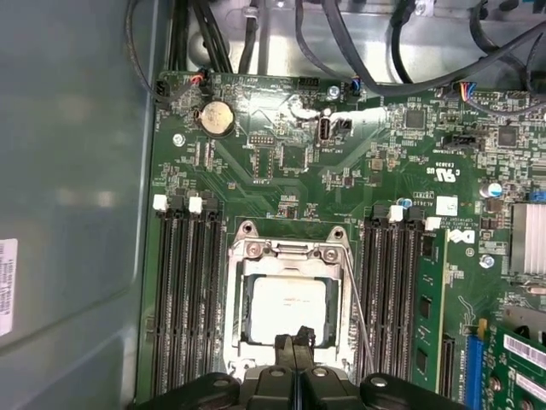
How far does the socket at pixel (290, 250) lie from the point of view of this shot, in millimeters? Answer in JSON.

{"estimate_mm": 204}

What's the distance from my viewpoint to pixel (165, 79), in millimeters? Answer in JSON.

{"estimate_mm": 205}

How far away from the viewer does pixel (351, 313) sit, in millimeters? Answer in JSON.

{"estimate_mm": 207}

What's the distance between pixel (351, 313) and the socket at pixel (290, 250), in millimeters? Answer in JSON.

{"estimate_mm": 55}

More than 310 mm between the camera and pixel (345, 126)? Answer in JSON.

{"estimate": false}

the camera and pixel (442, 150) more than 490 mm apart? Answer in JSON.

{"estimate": false}

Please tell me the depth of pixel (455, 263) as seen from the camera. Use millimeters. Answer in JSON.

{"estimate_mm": 209}

